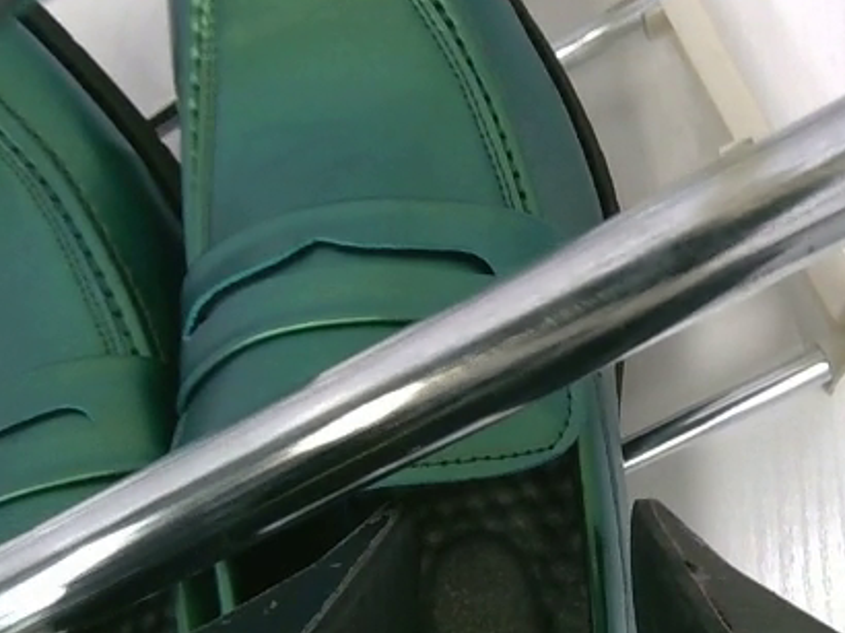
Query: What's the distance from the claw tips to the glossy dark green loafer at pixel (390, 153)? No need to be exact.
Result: 78 mm.
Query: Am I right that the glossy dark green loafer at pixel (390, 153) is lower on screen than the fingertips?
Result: No.
